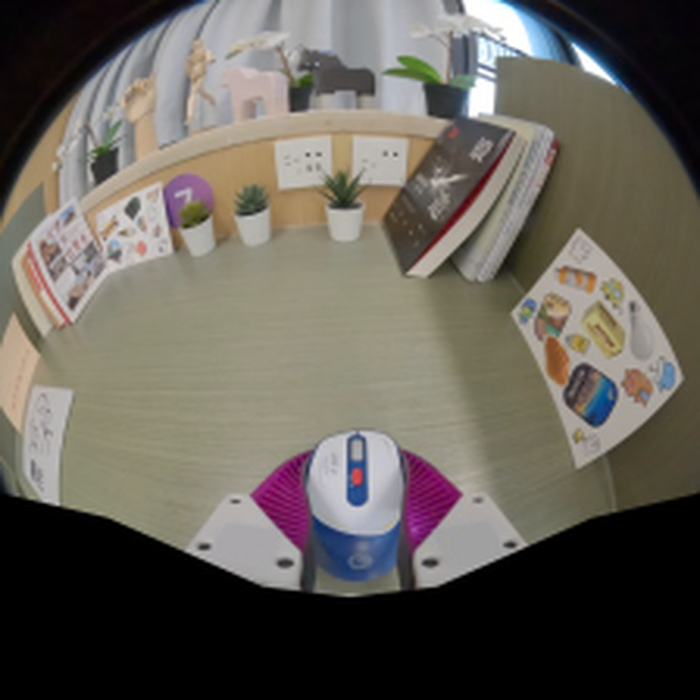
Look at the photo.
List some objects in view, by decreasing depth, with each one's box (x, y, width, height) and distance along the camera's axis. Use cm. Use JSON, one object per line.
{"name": "small potted succulent", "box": [234, 184, 38, 63], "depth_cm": 36.4}
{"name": "small potted succulent", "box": [178, 200, 38, 56], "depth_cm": 36.3}
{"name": "small potted succulent", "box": [319, 169, 47, 72], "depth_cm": 35.9}
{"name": "white power outlet", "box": [353, 138, 56, 50], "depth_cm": 35.5}
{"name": "white power outlet", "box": [275, 138, 56, 53], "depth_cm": 34.9}
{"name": "purple round disc", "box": [162, 175, 50, 53], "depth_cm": 34.5}
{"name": "black hardcover book", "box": [384, 116, 128, 159], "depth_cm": 25.7}

